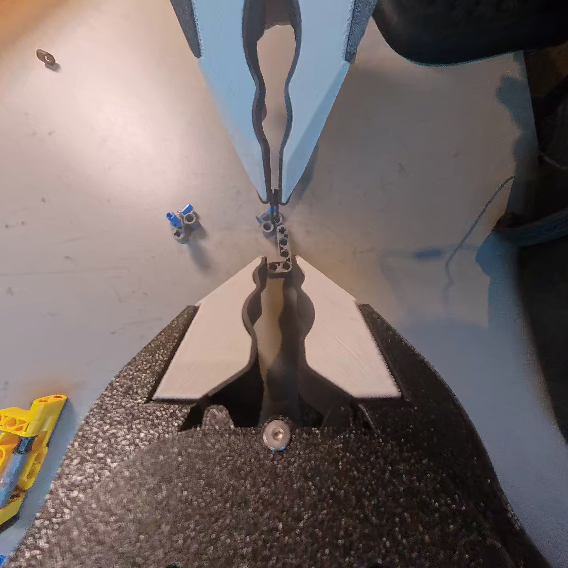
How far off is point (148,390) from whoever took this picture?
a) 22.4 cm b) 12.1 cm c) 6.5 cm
c

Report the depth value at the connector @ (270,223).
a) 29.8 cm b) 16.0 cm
b

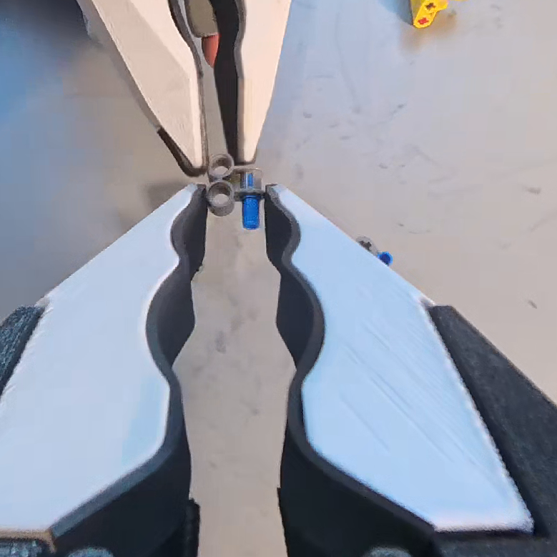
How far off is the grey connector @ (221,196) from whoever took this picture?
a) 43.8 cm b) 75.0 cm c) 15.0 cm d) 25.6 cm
c

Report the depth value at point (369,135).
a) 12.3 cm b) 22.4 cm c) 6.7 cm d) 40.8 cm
b

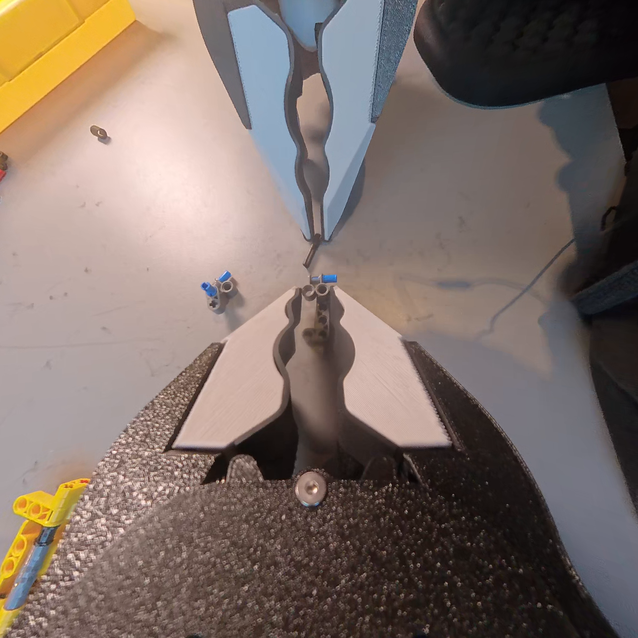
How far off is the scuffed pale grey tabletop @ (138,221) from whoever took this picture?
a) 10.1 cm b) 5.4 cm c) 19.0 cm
c

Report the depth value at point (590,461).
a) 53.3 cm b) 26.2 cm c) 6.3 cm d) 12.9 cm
d

